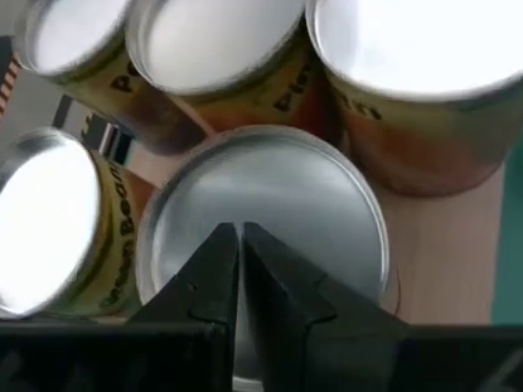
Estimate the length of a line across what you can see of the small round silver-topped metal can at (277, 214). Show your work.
Actual span ≈ 6.6 cm
Endpoints: (145, 214), (381, 214)
Span in pixels = 381 - 145 = 236 px
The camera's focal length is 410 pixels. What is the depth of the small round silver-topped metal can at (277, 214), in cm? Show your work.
Depth = focal length · actual span / span in pixels = 410 · 6.6 / 236 = 11.5 cm
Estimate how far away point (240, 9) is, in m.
0.134
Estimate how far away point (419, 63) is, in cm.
10.2
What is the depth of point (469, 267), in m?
0.164
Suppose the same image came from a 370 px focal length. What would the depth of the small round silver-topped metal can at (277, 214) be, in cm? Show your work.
Depth = focal length · actual span / span in pixels = 370 · 6.6 / 236 = 10.3 cm
